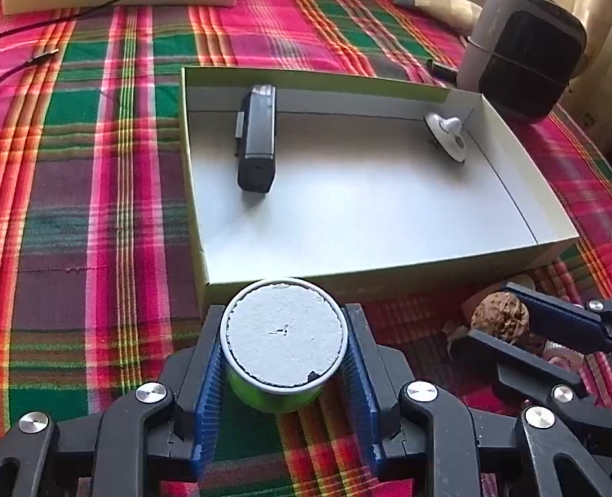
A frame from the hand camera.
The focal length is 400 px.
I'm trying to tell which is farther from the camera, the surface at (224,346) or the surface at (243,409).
My answer is the surface at (243,409).

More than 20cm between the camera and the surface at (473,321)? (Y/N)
N

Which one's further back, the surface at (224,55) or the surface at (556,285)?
Looks like the surface at (224,55).

